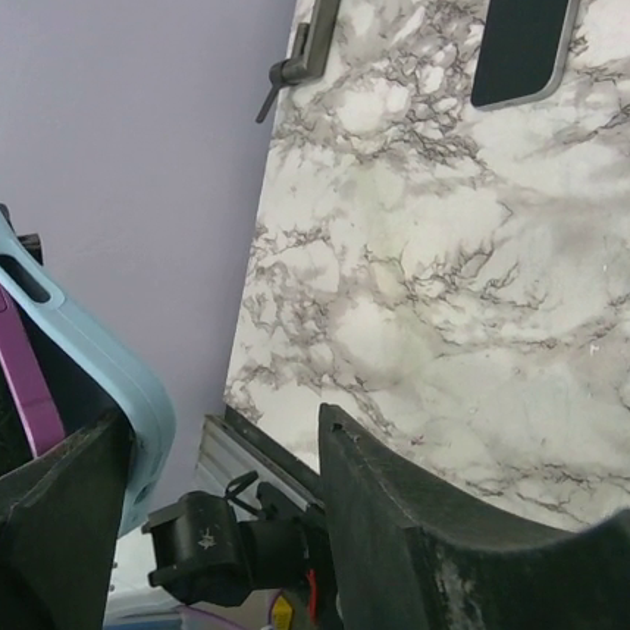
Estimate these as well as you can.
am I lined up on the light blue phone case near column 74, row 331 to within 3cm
No.
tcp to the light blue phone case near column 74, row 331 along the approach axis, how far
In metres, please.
Looking down the gripper's axis, the fingertips are behind the light blue phone case near column 74, row 331 by 0.006m.
